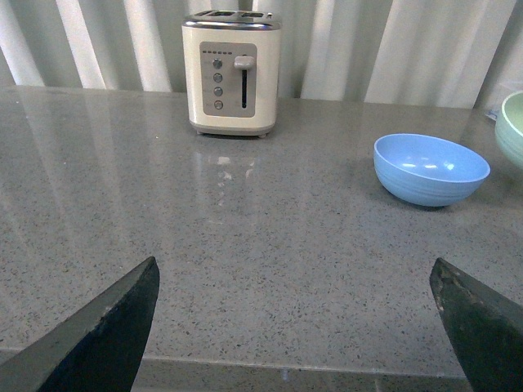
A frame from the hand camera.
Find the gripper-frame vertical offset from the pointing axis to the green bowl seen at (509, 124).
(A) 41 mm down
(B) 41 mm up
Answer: A
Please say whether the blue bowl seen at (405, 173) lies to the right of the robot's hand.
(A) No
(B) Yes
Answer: B
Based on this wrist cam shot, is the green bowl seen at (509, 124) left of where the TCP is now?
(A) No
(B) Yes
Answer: A
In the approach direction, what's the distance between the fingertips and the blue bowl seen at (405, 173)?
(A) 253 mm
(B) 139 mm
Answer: A
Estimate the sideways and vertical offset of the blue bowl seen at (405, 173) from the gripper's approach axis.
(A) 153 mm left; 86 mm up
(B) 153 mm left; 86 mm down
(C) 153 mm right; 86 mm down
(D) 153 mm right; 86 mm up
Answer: C
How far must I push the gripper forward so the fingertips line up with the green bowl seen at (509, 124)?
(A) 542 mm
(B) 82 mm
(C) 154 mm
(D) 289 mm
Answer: D
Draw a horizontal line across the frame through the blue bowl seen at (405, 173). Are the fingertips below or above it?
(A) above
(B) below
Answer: B
